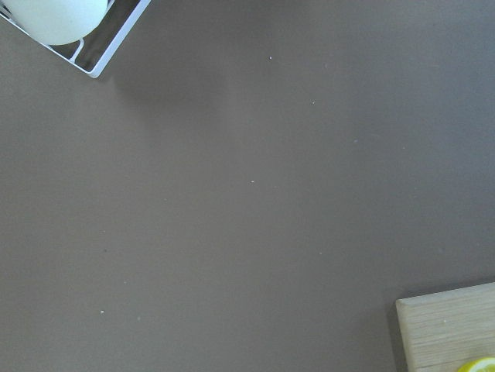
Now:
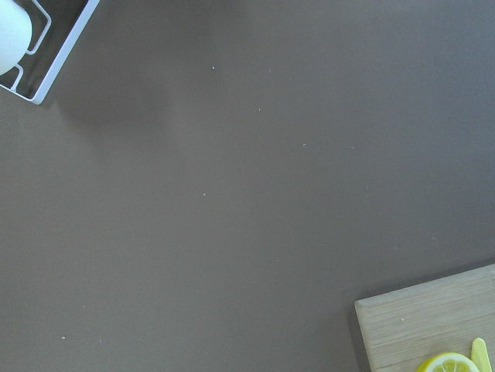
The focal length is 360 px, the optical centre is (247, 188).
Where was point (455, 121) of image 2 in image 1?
out of view
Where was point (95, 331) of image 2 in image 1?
[133, 309]
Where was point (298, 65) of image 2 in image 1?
[356, 61]
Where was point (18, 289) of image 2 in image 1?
[60, 261]
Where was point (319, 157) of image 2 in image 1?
[370, 153]
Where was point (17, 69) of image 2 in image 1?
[79, 42]
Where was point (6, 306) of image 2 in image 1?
[45, 277]
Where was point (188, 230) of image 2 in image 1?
[234, 215]
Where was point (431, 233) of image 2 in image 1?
[477, 238]
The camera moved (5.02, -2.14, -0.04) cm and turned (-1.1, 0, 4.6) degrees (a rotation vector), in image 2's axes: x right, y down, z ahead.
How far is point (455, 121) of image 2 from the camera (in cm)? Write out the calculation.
Same point in image 1: out of view, so can't triangulate
Depth ≈ 38.1 cm
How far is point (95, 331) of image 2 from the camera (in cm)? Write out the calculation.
Same point in image 1: (133, 309)
Lens distortion: small
With the camera's turn undone = (133, 309) rotated by (1.1, 0, -4.6) degrees = (143, 310)
Parallax in x = 143 - 95 = 48 px
Pixels from centre = 143 - 247 = -104 px
Depth = (focal length × move right - pixels from centre × move ahead) / parallax = (360 × 5.02 - (-104) × (-0.04)) / 48 = (1807.2 - 4.16) / 48 = 1803.04 / 48 = 37.6 cm
